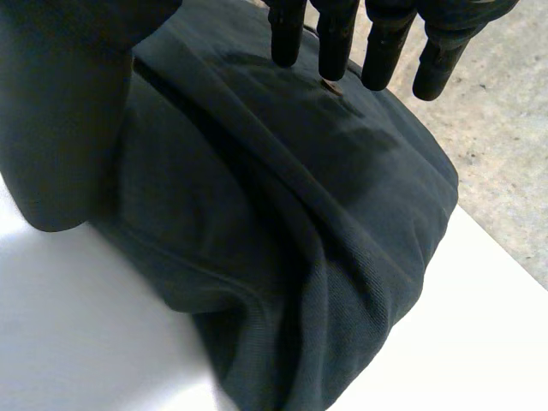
Along the camera's viewing axis, the spot at x=436, y=128 is 24.5 inches out.
As the crow flies, the spot at x=436, y=128 to the spot at x=516, y=274 is 11.2 inches.
The z-distance from the camera to the spot at x=542, y=316 is 15.2 inches.
Comparing the spot at x=517, y=265 with the spot at x=402, y=70, the object at greater depth is the spot at x=402, y=70.
